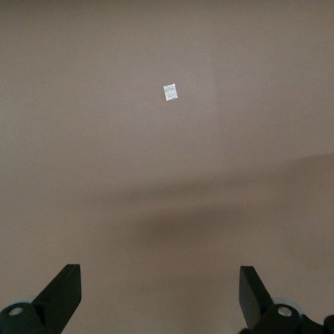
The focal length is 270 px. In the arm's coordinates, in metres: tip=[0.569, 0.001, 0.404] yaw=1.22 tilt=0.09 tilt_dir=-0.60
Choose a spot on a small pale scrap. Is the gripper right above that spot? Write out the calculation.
Small pale scrap: at (169, 92)
Spot straight below the gripper: (177, 166)
Gap right in the image ≈ -0.012 m
Gap up in the image ≈ 0.148 m
Image right, in the arm's axes = (cos(yaw), sin(yaw)) = (cos(1.22), sin(1.22)) = (0.344, 0.939)
Image up, in the arm's axes = (-sin(yaw), cos(yaw)) = (-0.939, 0.344)
Move = gap right * image right + gap up * image up = -0.012 * (0.344, 0.939) + 0.148 * (-0.939, 0.344) = (-0.143, 0.040) m
Goal = tip + move = (0.569, 0.001) + (-0.143, 0.040) = (0.426, 0.041) m
Length of the move = sqrt((-0.143)^2 + 0.040^2) = 0.148 m
Lined up (within 0.02 m)? 0.148 >= 0.02, so no
